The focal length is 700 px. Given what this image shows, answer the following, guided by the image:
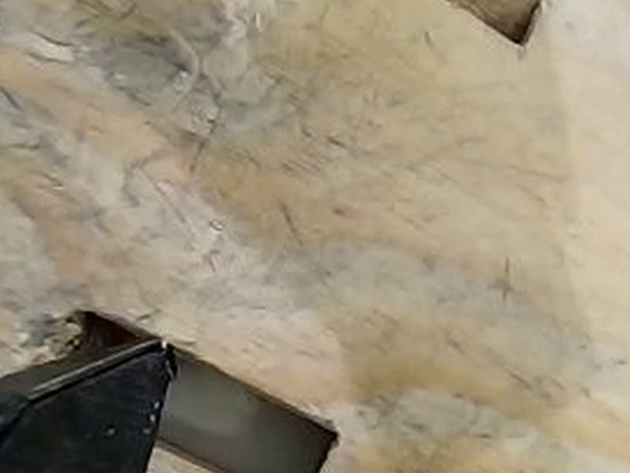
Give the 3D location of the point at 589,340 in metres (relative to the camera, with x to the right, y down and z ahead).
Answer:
(0.045, 0.017, 0.110)

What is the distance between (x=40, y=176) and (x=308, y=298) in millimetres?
39

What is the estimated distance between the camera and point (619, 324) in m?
0.112

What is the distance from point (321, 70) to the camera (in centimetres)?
11.6

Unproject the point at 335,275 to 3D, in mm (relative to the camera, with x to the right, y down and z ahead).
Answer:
(3, 6, 107)

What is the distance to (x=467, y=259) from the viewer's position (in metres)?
0.111

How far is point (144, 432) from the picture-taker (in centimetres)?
9.2

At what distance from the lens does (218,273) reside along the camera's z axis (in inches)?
4.11

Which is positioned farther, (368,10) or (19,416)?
(368,10)

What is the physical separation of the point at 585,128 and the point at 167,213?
74 millimetres

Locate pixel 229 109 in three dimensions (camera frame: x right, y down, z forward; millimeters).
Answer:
(-12, -19, 111)

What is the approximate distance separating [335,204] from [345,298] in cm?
1.5

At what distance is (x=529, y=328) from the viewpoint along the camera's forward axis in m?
0.109

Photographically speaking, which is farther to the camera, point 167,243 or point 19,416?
point 167,243

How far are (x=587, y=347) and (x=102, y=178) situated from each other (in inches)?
3.07

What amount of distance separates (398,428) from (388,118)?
5.0 centimetres

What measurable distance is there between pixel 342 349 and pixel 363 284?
0.035ft

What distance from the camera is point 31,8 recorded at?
0.358 ft

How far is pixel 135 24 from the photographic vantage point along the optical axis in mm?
112

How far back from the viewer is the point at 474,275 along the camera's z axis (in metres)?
0.110
